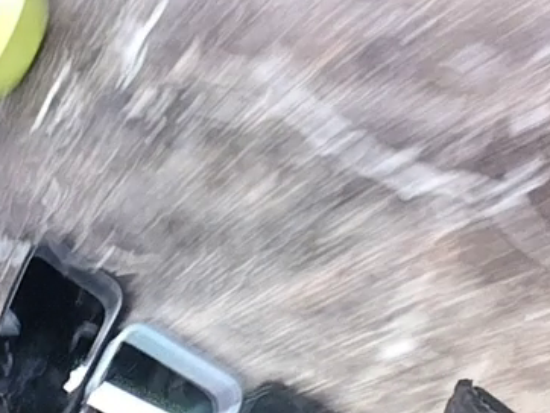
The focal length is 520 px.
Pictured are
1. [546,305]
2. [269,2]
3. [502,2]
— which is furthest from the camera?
[269,2]

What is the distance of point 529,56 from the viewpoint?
255mm

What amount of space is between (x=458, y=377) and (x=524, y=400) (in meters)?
0.039

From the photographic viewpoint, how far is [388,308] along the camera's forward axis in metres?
0.256

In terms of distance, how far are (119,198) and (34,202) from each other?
65 mm

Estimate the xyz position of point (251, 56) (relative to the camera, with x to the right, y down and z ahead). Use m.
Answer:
(-0.013, -0.086, 0.291)

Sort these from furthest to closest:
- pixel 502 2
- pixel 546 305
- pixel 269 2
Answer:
pixel 269 2, pixel 502 2, pixel 546 305

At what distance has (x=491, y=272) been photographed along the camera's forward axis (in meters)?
0.247

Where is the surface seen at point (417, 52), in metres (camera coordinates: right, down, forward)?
(0.079, -0.083, 0.269)

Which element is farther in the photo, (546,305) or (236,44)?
(236,44)

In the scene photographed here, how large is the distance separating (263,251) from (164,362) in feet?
0.260

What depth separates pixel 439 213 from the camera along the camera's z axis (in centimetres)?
25.7

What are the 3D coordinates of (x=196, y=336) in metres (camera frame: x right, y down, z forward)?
(-0.042, 0.071, 0.276)

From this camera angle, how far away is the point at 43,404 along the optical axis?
0.278 meters

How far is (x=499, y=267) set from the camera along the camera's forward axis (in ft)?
0.808

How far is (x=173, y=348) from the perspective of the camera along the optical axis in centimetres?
27.3

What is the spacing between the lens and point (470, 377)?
0.794 ft

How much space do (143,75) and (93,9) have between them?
2.75 inches

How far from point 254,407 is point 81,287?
0.390 ft

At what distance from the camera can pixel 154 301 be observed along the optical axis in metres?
0.284

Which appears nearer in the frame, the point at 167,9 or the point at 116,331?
the point at 116,331

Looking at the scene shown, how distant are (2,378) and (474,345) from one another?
27.7 centimetres

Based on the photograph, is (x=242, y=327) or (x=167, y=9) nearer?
(x=242, y=327)
